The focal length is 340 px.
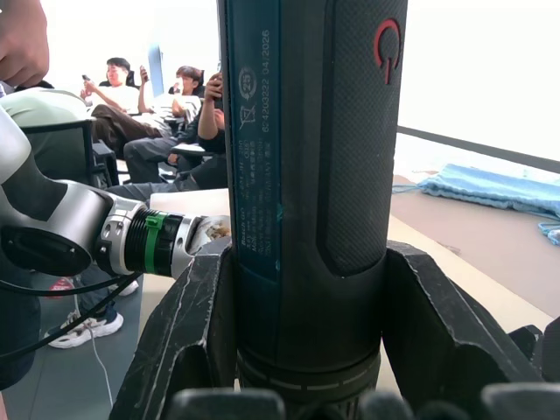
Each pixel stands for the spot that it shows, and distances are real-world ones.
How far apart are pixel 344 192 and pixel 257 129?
0.020 meters

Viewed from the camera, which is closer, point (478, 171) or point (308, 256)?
point (308, 256)

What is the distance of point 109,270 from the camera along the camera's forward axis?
0.921ft

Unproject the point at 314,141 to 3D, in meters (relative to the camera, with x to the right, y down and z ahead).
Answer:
(0.005, -0.011, 0.060)

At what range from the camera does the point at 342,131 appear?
6.1 centimetres

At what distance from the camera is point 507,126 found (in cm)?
93.2

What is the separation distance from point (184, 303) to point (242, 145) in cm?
3.1

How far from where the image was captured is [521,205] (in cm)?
60.3

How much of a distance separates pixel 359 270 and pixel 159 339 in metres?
0.040

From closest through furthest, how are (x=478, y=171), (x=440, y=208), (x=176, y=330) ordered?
1. (x=176, y=330)
2. (x=440, y=208)
3. (x=478, y=171)

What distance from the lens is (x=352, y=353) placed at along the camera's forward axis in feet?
0.249

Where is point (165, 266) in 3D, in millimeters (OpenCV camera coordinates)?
(-97, 50, 279)

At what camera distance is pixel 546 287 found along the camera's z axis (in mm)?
389

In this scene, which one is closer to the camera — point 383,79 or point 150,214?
point 383,79

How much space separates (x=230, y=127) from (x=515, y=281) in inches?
17.62

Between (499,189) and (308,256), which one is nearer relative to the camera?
(308,256)

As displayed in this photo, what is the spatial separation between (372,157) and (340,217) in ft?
0.041

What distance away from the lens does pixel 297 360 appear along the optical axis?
0.074 metres

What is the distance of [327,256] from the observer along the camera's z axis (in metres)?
0.067

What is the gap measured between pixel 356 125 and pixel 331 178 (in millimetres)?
10

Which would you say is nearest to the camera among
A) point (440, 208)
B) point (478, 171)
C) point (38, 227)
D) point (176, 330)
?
point (176, 330)

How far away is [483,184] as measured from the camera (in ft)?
2.247

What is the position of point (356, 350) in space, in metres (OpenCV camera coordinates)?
(0.016, 0.032, 0.076)
